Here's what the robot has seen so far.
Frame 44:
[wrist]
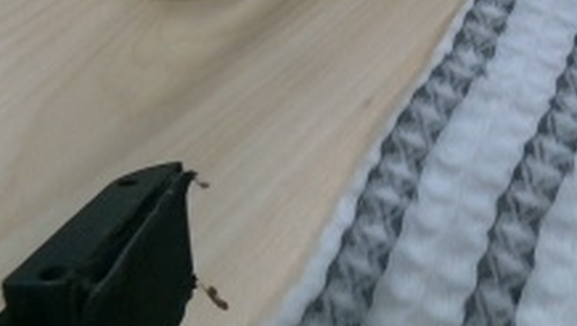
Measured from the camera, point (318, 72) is 186 millimetres away.
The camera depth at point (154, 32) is 199 millimetres.
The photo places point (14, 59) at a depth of 198 millimetres.
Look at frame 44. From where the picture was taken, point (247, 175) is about 169 millimetres away.
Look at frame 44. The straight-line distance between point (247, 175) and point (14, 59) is 90 millimetres.
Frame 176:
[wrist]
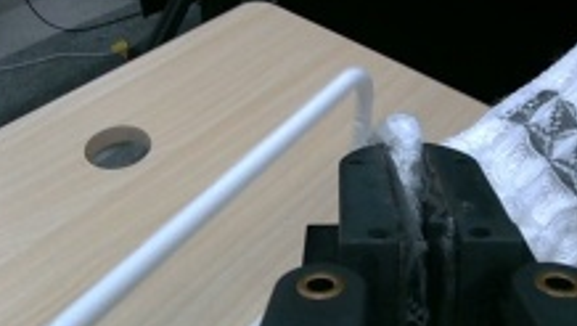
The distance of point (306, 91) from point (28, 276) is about 261 millimetres.
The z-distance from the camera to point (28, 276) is 380 millimetres.
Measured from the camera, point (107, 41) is 1660 millimetres away.
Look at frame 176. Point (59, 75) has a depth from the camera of 1550 millimetres.
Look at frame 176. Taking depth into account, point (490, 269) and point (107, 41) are 1708 millimetres apart.
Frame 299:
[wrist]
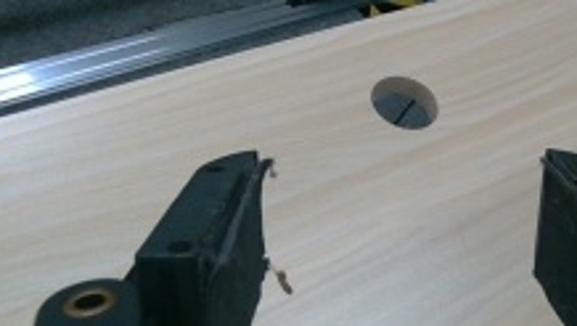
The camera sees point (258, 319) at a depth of 299 millimetres.
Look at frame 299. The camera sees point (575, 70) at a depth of 446 millimetres.
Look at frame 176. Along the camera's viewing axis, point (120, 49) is 1616 millimetres out.
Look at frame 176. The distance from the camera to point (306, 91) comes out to 515 millimetres.
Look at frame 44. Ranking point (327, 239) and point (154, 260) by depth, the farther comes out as point (327, 239).
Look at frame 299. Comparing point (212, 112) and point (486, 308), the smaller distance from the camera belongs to point (486, 308).
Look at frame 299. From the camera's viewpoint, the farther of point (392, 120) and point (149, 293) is point (392, 120).
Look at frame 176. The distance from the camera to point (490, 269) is 73 millimetres.
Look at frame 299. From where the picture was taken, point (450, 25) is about 458 millimetres away.
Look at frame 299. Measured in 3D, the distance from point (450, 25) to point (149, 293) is 434 millimetres.
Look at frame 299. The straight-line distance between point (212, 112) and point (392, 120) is 132 millimetres.
